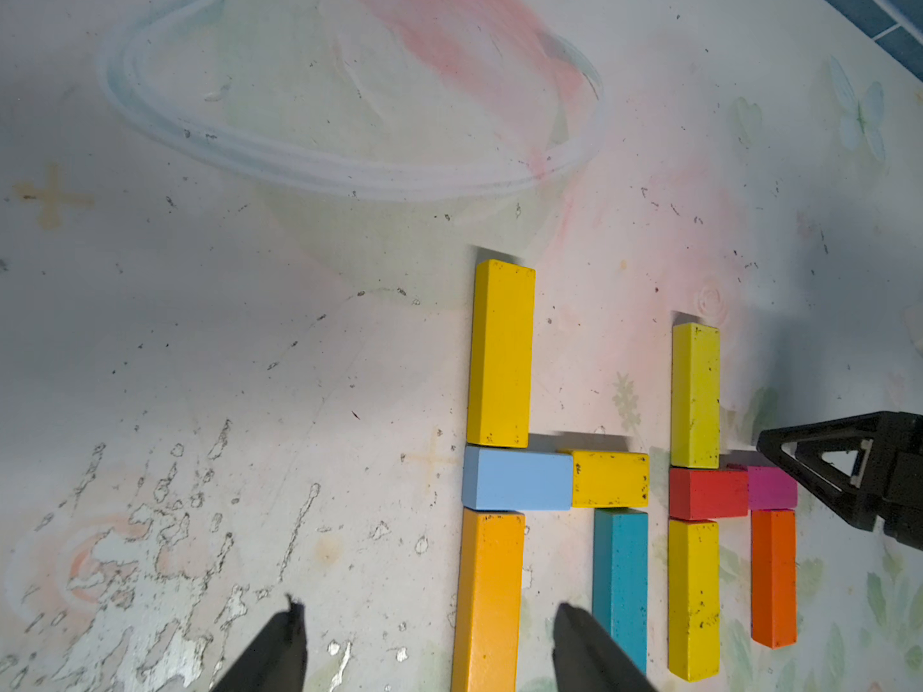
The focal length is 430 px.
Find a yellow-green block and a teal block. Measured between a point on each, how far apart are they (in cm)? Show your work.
Yellow-green block: pixel (692, 535), depth: about 27.1 cm
Teal block: pixel (619, 546), depth: about 24.7 cm
Difference across the image: about 5.7 cm
Depth difference = 27.1 - 24.7 = 2.4 cm
Straight-line distance = sqrt(difference across the image^2 + depth difference^2) = sqrt(5.7^2 + 2.4^2) = 6.2 cm
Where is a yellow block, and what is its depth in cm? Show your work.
Position in the image: (500, 379)
Edge pixels: (471, 352), (531, 355)
Size in pixels = sqrt((531 - 471)^2 + (355 - 352)^2) = 60 px
Actual size: about 3.2 cm
Distance = focal length * actual size / size in pixels = 430 * 3.2 / 60 = 22.9 cm
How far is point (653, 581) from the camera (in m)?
0.276
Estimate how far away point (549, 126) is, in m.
0.259
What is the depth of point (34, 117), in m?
0.161
